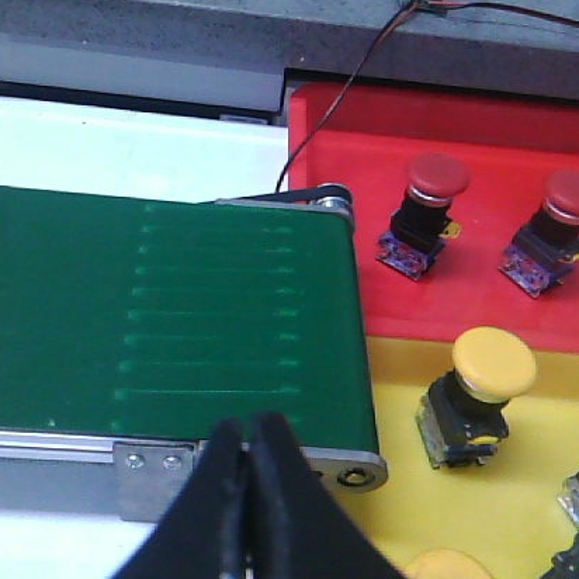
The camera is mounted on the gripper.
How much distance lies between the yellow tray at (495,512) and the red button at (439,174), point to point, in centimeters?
About 18.7 cm, straight-line.

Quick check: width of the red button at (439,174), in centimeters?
I'd estimate 3.5 cm.

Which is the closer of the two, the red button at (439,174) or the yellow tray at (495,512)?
The yellow tray is nearer the lens.

